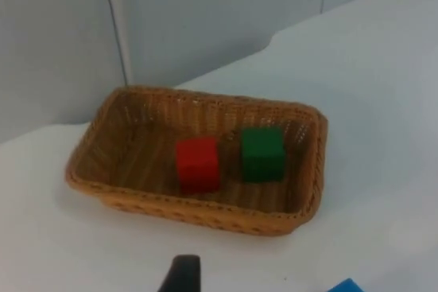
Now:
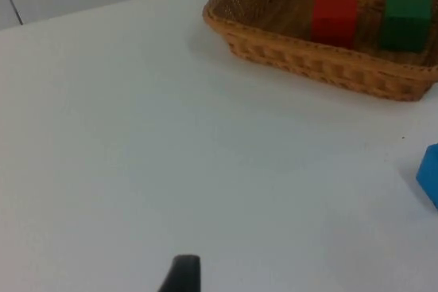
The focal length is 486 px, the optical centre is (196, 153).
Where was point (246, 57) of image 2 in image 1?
[119, 208]
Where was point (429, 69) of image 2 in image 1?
[294, 216]
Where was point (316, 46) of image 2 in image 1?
[188, 202]
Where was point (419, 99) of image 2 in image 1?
[290, 232]
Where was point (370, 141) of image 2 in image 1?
[256, 288]
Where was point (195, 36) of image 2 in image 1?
[60, 188]
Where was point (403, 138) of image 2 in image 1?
[284, 278]
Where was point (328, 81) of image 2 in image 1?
[204, 224]
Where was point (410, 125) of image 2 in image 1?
[288, 261]
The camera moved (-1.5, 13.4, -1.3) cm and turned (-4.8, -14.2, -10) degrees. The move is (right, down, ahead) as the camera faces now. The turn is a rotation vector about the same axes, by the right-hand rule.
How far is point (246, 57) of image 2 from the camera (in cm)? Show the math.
In image 1: (119, 208)
Lens distortion: small
Without the rotation = (119, 208) rotated by (4.8, 14.2, 10) degrees = (235, 163)
Parallax in y = 163 − 57 = 106 px
Pixels from centre = 163 − 153 = 10 px
Depth = (focal length × move down − pixels from centre × move ahead) / parallax = (486 × 13.4 − 10 × (-1.3)) / 106 = (6512.4 − (-13)) / 106 = 6525.4 / 106 = 61.6 cm
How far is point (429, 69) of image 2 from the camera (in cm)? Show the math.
In image 1: (294, 216)
Lens distortion: small
Without the rotation = (294, 216) rotated by (4.8, 14.2, 10) degrees = (416, 207)
Parallax in y = 207 − 69 = 138 px
Pixels from centre = 207 − 153 = 54 px
Depth = (focal length × move down − pixels from centre × move ahead) / parallax = (486 × 13.4 − 54 × (-1.3)) / 138 = (6512.4 − (-70.2)) / 138 = 6582.6 / 138 = 47.7 cm
